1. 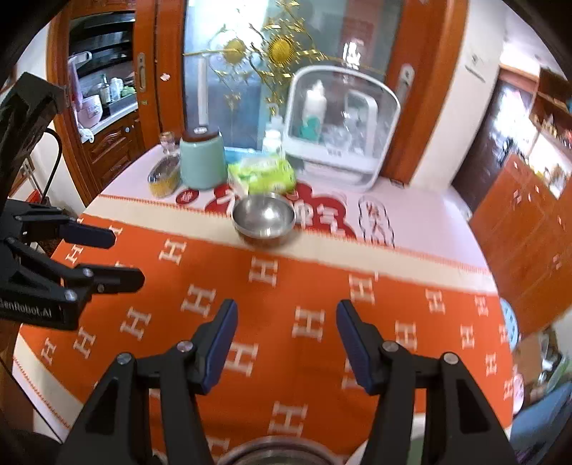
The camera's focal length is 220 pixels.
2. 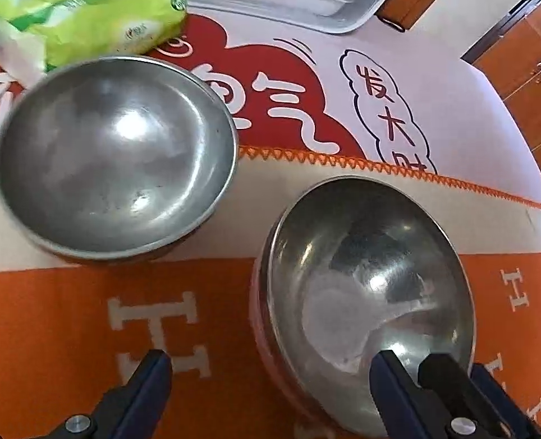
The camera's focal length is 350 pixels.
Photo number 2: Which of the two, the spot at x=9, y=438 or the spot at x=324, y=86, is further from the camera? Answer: the spot at x=324, y=86
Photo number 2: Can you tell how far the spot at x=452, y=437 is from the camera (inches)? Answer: 2.5 inches
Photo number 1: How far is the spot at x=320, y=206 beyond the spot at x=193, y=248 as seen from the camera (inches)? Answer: 4.8 inches
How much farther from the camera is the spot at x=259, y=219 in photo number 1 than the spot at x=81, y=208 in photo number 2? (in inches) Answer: 10.0 inches
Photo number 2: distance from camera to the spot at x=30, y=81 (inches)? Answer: 6.9 inches
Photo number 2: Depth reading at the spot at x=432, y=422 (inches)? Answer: 2.8 inches
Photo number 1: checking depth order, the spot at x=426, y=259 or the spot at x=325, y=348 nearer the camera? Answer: the spot at x=325, y=348
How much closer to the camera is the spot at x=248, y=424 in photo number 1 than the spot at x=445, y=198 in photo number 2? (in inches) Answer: 3.6 inches
